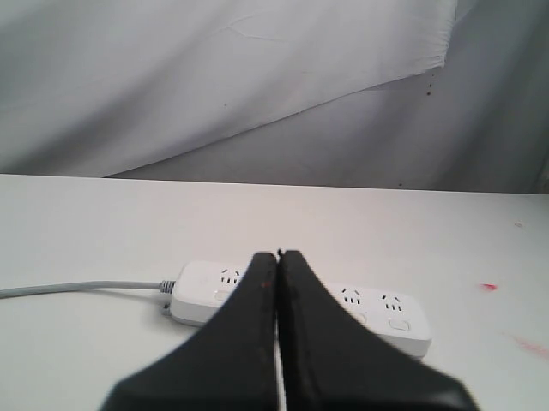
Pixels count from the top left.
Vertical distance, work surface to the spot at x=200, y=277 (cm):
3
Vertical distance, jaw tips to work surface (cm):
21
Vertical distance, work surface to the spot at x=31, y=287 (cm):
0
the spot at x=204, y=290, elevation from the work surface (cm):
3
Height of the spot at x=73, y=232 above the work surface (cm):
0
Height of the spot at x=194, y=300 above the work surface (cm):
3
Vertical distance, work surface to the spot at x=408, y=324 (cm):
3
